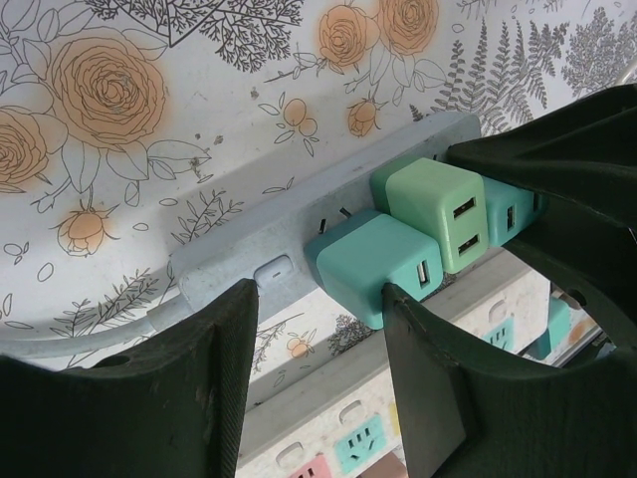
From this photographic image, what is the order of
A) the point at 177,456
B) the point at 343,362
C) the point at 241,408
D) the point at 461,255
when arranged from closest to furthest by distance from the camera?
the point at 177,456, the point at 241,408, the point at 461,255, the point at 343,362

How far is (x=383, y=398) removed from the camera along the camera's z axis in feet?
0.79

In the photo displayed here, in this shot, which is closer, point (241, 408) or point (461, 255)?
point (241, 408)

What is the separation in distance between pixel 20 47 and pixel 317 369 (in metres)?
0.21

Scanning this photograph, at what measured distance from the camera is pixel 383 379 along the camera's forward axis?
0.23 meters

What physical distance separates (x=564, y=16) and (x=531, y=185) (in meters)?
0.17

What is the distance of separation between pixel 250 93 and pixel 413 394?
5.43 inches

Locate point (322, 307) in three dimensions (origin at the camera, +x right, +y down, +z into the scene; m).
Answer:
(0.005, 0.040, 0.233)

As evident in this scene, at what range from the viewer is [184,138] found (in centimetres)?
16.5

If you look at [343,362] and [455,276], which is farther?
[455,276]

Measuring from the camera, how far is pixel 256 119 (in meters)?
0.18

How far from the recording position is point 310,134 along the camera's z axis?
0.630 ft

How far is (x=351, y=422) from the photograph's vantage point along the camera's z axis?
0.764 ft

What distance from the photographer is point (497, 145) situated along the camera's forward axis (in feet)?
0.60

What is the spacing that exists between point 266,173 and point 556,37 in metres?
0.22

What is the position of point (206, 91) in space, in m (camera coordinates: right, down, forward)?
(-0.045, -0.062, 0.163)

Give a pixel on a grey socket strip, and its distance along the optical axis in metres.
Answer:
(239, 254), 0.163 metres

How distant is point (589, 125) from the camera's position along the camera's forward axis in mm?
157

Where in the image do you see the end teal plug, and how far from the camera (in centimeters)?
(373, 264), 15.1 centimeters
